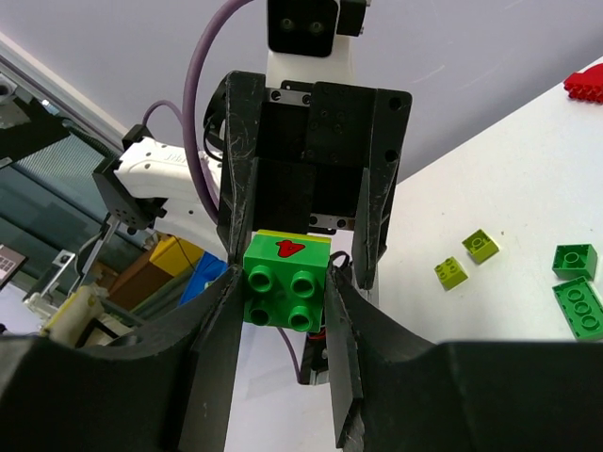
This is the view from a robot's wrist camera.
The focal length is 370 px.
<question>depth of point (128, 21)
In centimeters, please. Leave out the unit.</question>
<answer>65.6</answer>
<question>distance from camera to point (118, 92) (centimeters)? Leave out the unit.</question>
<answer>75.5</answer>
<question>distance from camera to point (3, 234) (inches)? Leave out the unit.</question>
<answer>152.7</answer>
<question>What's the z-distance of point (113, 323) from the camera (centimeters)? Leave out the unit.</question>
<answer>207.6</answer>
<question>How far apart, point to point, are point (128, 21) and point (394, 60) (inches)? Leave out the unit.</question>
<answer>18.9</answer>
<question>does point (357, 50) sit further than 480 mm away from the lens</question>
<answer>yes</answer>
